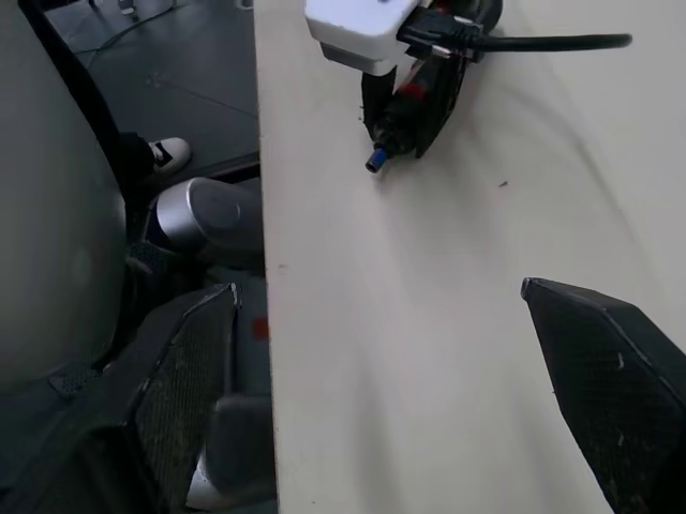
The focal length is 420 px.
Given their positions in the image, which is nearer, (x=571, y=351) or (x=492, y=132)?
(x=571, y=351)

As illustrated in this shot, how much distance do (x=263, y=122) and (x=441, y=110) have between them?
0.138 metres

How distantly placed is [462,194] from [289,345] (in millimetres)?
145

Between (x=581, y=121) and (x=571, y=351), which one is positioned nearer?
(x=571, y=351)

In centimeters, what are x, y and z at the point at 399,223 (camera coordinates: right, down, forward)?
(4.0, -2.2, 27.2)

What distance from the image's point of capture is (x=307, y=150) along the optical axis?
307 millimetres

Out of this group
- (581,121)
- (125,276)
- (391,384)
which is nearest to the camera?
(391,384)

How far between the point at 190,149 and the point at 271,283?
100.7 centimetres

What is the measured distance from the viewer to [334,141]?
0.306 m

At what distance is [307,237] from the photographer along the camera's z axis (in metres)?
0.280

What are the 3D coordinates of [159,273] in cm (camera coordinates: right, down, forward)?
(-17.1, 1.5, 40.2)

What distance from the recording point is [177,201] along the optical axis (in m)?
0.443

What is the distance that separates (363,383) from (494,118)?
0.659ft

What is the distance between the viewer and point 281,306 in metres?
0.263

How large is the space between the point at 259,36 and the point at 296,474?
13.38 inches

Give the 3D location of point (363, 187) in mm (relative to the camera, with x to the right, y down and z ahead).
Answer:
(18, -47, 286)

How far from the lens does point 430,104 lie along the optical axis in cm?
25.9

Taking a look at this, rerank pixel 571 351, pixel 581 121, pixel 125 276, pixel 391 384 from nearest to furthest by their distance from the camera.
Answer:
pixel 571 351
pixel 391 384
pixel 581 121
pixel 125 276

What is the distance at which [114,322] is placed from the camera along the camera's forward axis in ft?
1.106

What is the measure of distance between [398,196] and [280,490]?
188 mm

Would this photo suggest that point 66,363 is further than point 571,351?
Yes

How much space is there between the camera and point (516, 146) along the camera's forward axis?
0.925ft

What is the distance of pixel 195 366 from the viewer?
7.7cm
